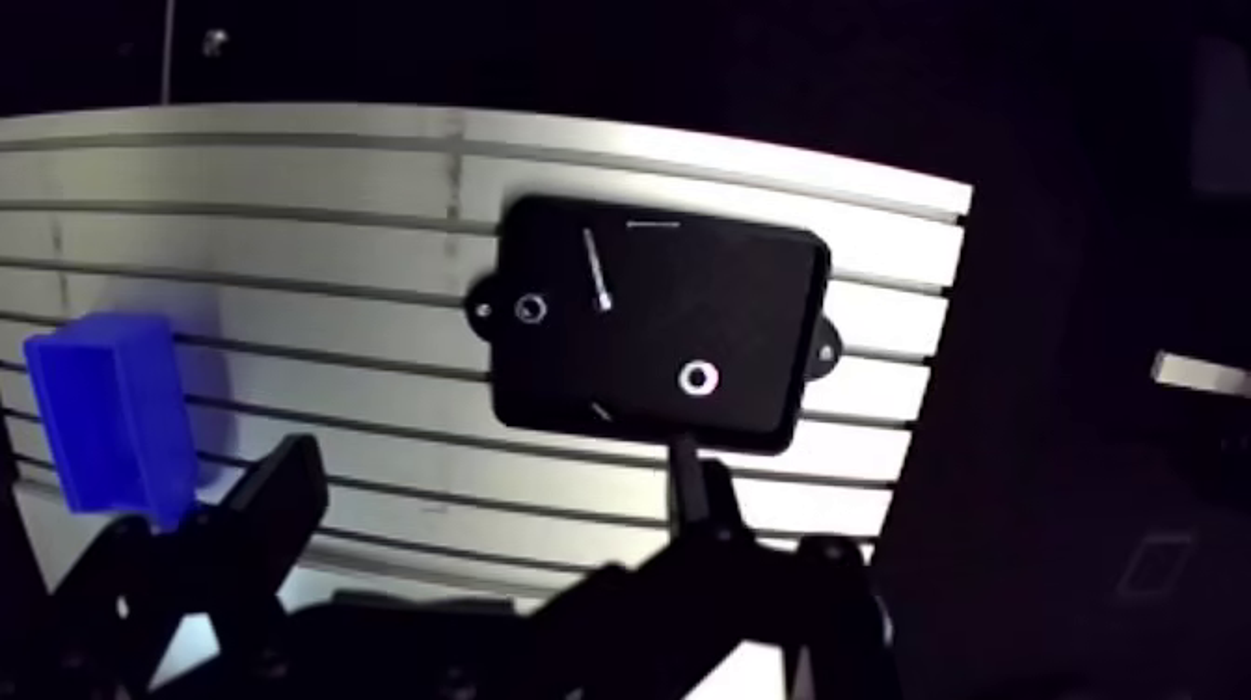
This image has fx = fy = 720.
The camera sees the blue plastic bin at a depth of 48 cm.
